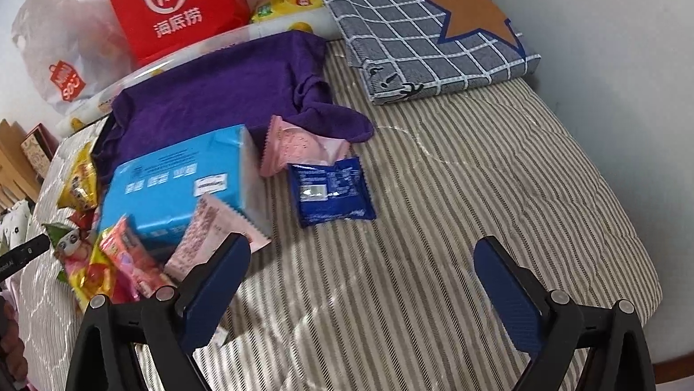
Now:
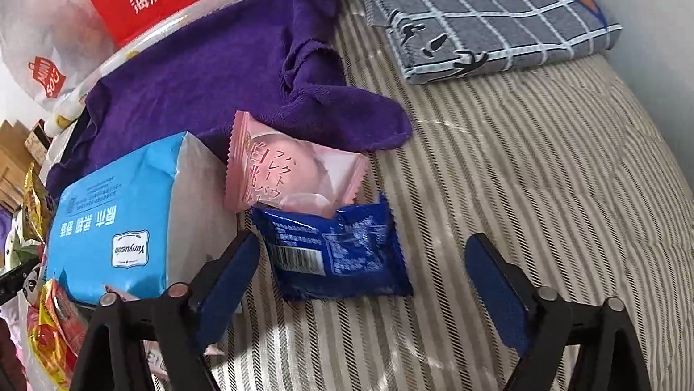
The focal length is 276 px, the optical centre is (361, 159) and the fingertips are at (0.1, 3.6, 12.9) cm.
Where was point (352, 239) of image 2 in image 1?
[342, 176]
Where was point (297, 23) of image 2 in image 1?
[300, 62]
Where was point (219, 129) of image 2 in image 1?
[259, 125]
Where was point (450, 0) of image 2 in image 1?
[402, 48]
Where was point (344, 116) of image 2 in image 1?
[334, 122]
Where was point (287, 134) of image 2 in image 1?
[303, 128]
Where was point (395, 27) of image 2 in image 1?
[365, 69]
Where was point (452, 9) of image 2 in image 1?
[402, 55]
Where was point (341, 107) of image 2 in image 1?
[334, 117]
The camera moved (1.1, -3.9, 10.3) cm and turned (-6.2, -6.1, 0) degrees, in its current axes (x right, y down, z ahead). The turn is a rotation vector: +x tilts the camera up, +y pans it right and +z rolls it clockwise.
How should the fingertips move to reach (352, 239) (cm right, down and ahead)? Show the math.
Match in image 1: (342, 176)
Lens distortion: small
Corrected for the turn = (342, 176) rotated by (6.2, 6.1, 0) degrees = (371, 146)
Parallax in y = 146 - 239 = -93 px
Pixels from centre = 146 - 159 = -13 px
Depth = (focal length * move down - pixels from centre * move ahead) / parallax = (276 * (-3.9) - (-13) * 10.3) / (-93) = (-1076.4 - (-133.9)) / (-93) = -942.5 / (-93) = 10.1 cm
Right of the camera = (x - centre x) * depth / focal length = (352 - 361) * 10.1 / 276 = -0.3 cm
Down from the camera = (y - centre y) * depth / focal length = (239 - 159) * 10.1 / 276 = 2.9 cm
From the fingertips = (right, down, depth) - fingertips = (-0.3, 2.9, 10.1) - (0.1, 3.6, 12.9) = (-0.4, -0.7, -2.8) cm
Between the fingers? maybe
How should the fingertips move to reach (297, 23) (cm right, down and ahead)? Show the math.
Match in image 1: (300, 62)
Lens distortion: too large to triangulate
Depth ~ 19.1 cm
Right of the camera ~ -5.0 cm
Down from the camera ~ -10.5 cm
From the fingertips = (right, down, depth) - fingertips = (-5.0, -10.5, 19.1) - (0.1, 3.6, 12.9) = (-5.1, -14.1, 6.2) cm
Between the fingers? no
